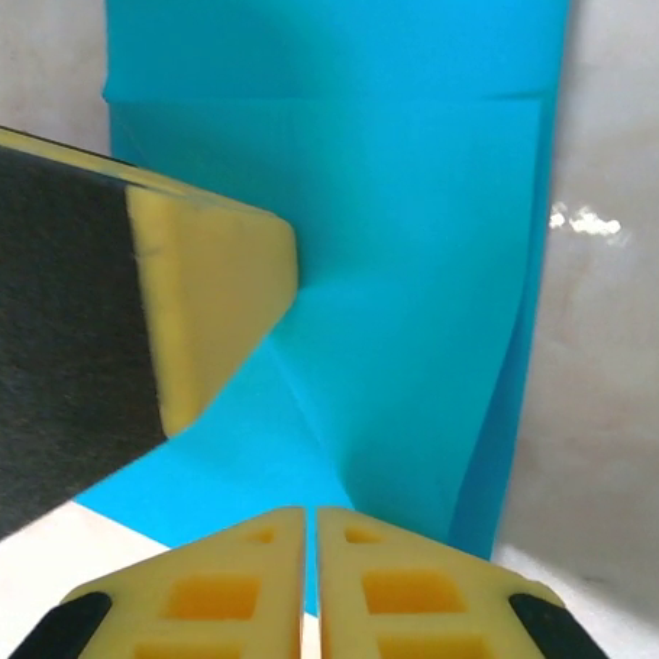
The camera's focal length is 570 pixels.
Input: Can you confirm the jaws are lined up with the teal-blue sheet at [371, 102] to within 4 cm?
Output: No.
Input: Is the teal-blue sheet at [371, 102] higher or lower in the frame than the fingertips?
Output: Higher.
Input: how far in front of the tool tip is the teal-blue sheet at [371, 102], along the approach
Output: 31 mm.
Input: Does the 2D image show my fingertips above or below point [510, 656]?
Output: Above.
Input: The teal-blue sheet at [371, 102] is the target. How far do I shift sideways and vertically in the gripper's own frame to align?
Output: 10 mm right / 64 mm up.
